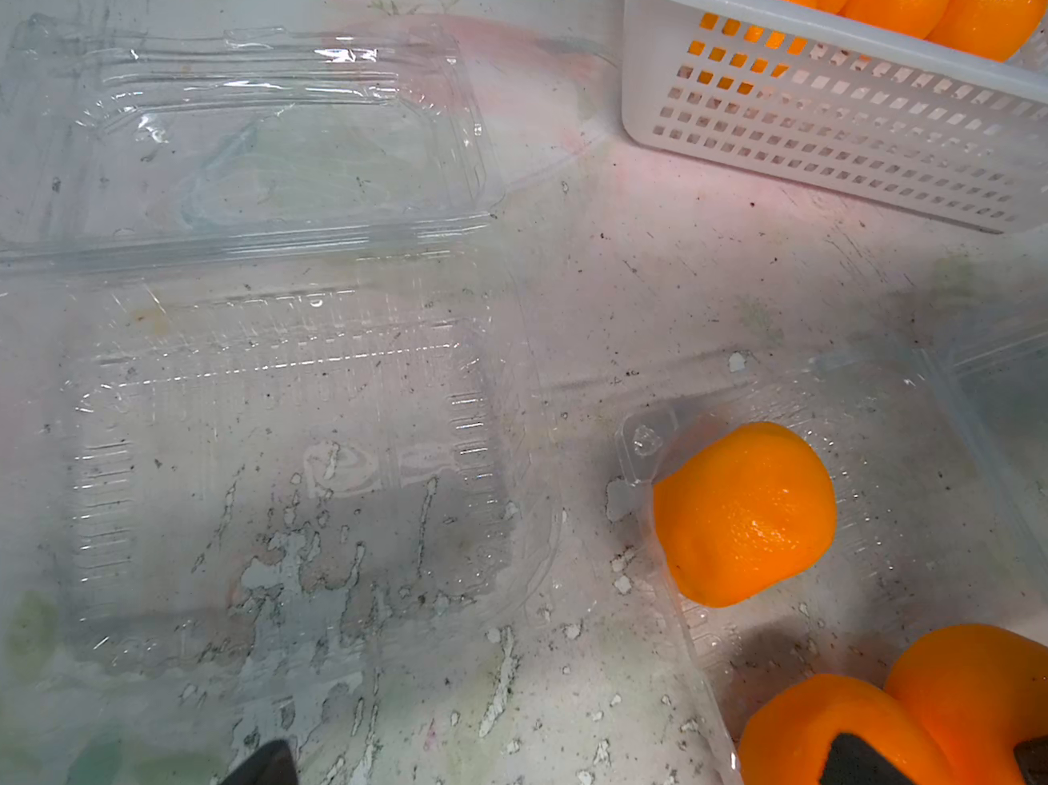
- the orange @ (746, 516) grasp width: 0.07 m
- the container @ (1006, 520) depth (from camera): 0.29 m
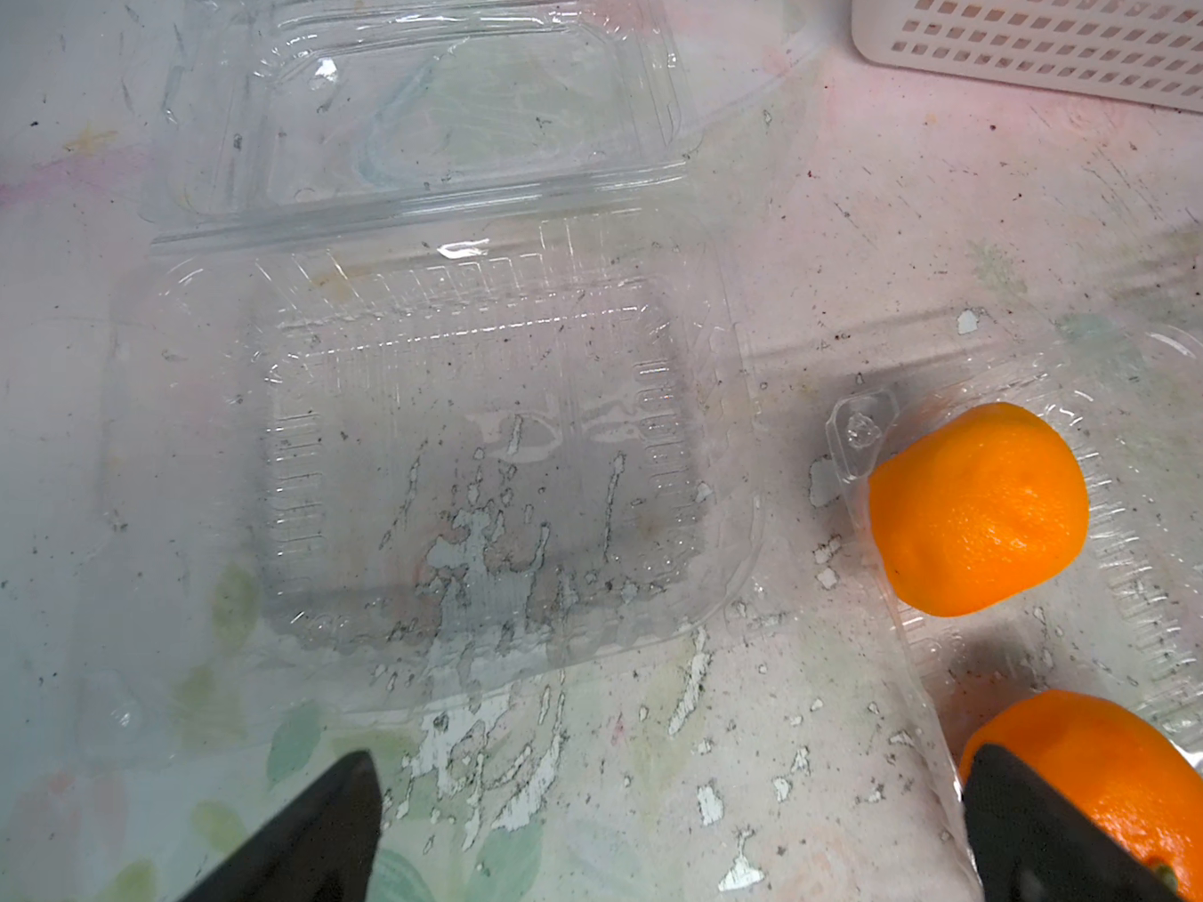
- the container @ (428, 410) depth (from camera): 0.25 m
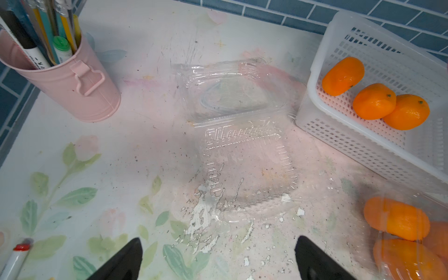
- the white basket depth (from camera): 0.35 m
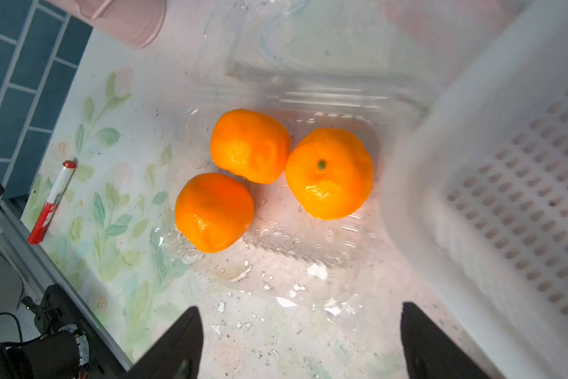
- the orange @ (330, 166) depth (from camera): 0.20 m
